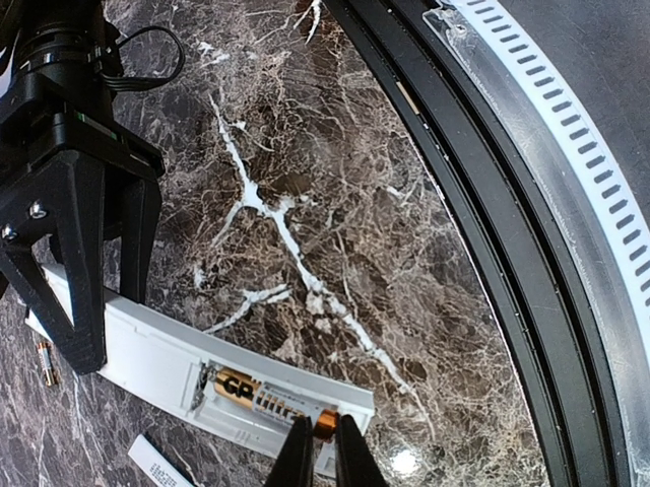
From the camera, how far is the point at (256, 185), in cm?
23 centimetres

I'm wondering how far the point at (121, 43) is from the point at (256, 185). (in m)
0.26 metres

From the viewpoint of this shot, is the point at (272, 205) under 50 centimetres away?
Yes

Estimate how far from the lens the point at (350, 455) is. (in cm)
7 centimetres

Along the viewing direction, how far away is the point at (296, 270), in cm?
21 centimetres

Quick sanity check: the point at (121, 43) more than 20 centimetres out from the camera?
Yes

